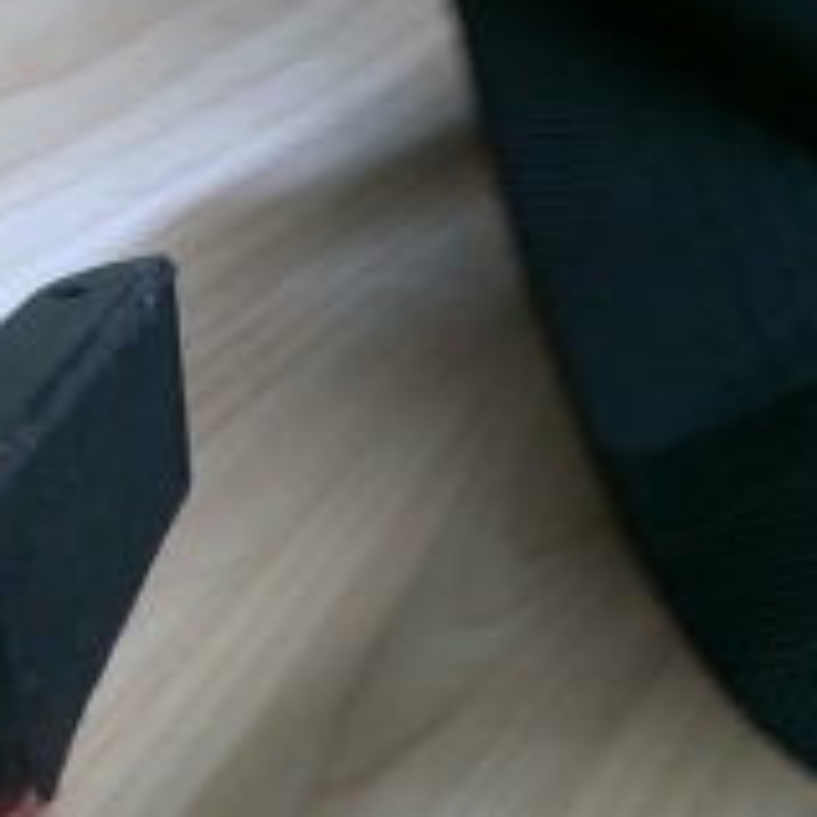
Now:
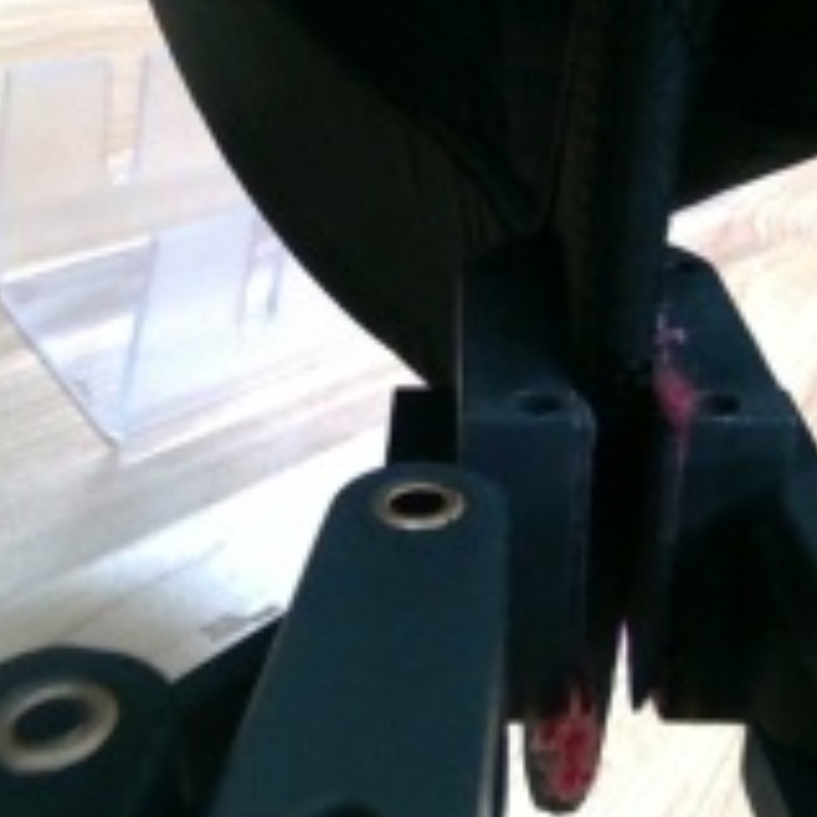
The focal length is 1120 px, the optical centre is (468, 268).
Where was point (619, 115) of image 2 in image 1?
moved
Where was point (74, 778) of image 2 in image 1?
on the gripper
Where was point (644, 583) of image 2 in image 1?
on the gripper
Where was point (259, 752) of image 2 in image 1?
on the gripper
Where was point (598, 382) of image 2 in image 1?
on the gripper
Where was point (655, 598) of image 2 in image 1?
on the gripper
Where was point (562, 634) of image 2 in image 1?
on the gripper
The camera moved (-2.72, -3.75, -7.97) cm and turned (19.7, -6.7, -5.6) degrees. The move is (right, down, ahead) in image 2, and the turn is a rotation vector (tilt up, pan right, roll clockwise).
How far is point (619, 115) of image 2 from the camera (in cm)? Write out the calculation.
Same point in image 1: it moved, so can't triangulate
Estimated depth ≈ 8.0 cm
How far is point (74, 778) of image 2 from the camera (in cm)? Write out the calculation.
Same point in image 1: it moves with the camera, so can't triangulate
Estimated depth ≈ 5.3 cm
